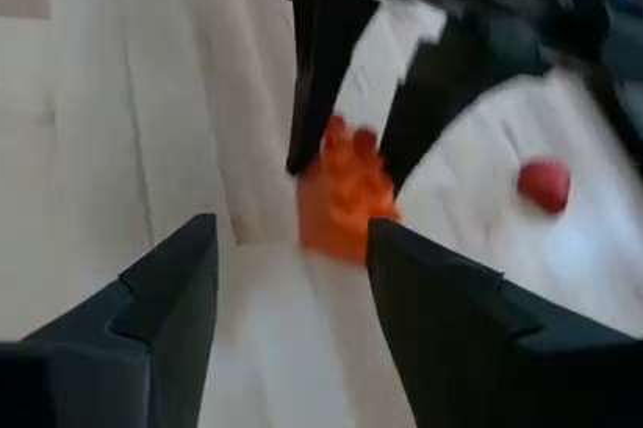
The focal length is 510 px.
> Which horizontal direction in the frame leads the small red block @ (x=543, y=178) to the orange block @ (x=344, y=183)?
left
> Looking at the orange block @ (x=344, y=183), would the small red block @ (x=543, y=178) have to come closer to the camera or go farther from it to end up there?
closer
